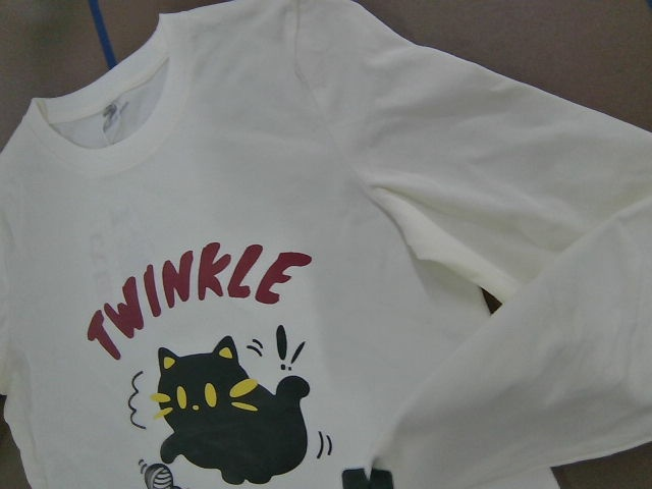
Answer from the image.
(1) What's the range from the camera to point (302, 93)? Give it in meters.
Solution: 0.372 meters
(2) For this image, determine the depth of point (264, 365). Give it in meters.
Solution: 0.387 meters
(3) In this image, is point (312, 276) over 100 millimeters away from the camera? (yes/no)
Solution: yes
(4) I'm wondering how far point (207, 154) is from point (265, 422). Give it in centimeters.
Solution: 23.0 centimeters
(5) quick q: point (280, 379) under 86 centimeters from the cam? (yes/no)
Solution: yes
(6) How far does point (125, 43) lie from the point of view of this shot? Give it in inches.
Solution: 17.1 inches
